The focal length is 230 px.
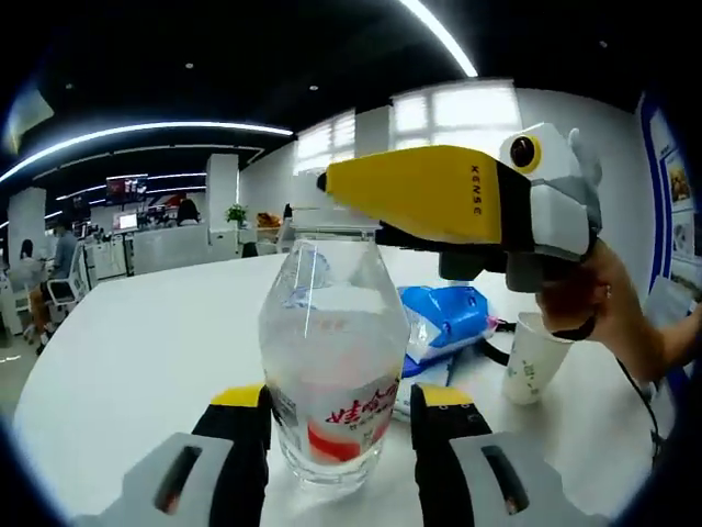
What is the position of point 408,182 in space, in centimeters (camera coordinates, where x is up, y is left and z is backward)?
(2.5, -1.6, -5.7)

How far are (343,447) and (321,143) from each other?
4.503 m

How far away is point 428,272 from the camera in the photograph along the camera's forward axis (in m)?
0.700

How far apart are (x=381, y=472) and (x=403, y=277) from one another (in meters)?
0.561

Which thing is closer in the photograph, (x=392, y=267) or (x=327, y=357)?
(x=327, y=357)

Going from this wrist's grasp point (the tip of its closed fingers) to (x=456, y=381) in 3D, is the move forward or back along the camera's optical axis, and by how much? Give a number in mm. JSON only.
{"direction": "forward", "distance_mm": 93}

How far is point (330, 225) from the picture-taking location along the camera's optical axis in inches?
2.92

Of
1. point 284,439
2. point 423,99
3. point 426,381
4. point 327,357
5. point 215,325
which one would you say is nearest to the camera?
point 327,357

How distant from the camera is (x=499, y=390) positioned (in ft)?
0.629

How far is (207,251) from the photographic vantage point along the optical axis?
127.7 cm

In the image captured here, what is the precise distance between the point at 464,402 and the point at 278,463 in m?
0.138

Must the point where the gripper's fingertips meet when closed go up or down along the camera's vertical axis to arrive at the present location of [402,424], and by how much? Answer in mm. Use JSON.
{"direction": "down", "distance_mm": 77}

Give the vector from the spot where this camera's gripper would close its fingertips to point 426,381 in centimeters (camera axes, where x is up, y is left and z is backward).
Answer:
(-5.4, -8.0, -8.1)

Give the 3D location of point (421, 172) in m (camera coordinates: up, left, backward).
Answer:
(0.028, -0.020, -0.057)

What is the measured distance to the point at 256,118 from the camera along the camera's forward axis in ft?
11.234

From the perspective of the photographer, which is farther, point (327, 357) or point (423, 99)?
point (423, 99)

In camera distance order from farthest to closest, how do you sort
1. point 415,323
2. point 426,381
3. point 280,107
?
point 280,107 > point 415,323 > point 426,381

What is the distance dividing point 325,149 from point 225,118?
2.076 m

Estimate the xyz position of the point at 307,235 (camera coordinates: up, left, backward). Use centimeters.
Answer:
(1.4, 1.3, -7.6)

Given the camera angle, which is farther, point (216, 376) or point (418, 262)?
point (418, 262)

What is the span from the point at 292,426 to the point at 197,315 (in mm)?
361

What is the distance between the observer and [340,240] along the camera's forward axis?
7.5 centimetres

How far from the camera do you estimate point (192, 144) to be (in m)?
3.464

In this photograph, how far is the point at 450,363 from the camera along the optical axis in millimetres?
228

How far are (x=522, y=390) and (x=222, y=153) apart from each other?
237.04 inches

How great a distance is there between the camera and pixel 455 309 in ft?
0.824

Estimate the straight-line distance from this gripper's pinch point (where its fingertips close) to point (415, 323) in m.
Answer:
0.152
